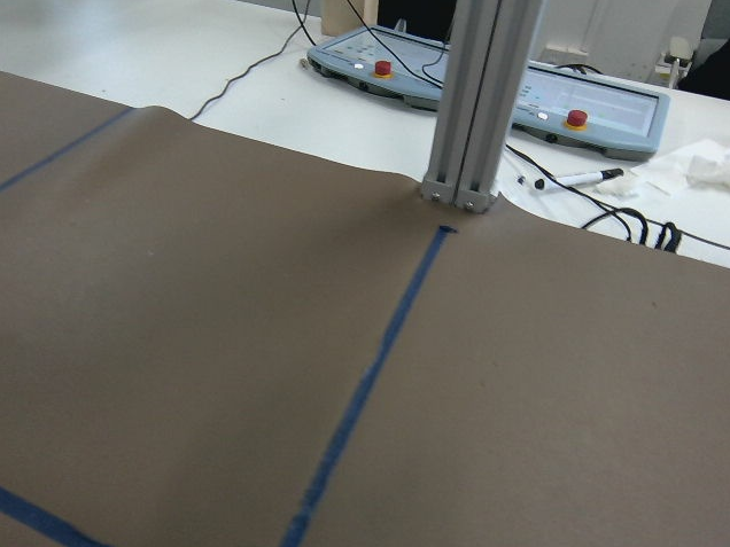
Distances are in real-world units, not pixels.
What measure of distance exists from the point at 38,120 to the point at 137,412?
1.397 feet

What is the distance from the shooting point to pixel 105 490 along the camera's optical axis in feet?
0.986

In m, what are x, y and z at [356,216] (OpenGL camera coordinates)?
(-0.008, 0.054, -0.497)

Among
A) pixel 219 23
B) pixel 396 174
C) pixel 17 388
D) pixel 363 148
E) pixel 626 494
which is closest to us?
pixel 626 494

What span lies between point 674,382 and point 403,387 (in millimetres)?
196

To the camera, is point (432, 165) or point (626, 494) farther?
point (432, 165)

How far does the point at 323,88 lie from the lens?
0.922 metres

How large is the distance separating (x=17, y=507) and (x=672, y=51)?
1.894 m

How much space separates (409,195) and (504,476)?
0.286 m

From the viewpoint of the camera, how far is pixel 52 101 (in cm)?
62.8

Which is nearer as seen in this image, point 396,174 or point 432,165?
point 432,165

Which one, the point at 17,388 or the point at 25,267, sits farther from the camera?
the point at 25,267

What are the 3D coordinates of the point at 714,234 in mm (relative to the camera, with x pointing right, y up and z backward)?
(447, 50, -675)

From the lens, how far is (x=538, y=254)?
47.3 centimetres

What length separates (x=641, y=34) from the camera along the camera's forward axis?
202.7cm

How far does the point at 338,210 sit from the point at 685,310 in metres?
0.310

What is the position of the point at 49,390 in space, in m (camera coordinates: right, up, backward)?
(-0.205, -0.076, -0.345)

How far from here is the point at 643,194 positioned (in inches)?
28.82

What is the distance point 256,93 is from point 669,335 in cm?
73.1

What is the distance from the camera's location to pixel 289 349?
38.1 centimetres

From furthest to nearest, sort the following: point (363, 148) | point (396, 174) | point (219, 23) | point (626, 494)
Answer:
point (219, 23), point (363, 148), point (396, 174), point (626, 494)

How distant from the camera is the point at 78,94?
2.111 feet

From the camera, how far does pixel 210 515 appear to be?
294mm
